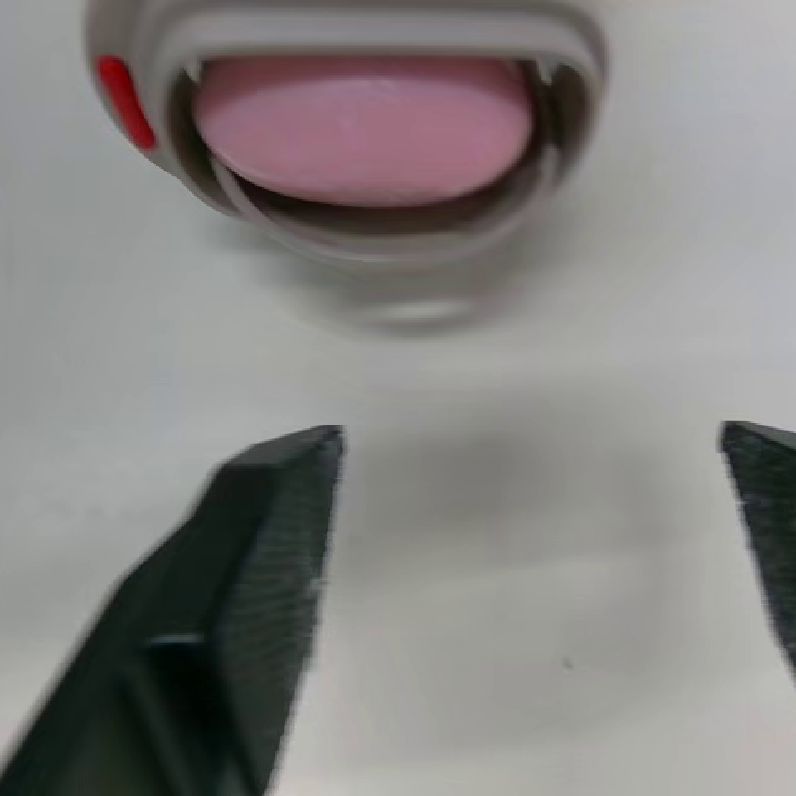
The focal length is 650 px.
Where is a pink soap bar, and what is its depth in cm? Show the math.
Pixel: (334, 131)
Edges: (199, 131), (531, 131)
Apparent span = 531 - 199 = 332 px
Real span ≈ 4.6 cm
Distance from the camera = focal length * real span / apparent span = 650 * 4.6 / 332 = 9.0 cm
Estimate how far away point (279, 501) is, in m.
0.072
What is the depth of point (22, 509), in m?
0.117
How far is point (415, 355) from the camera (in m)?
0.136
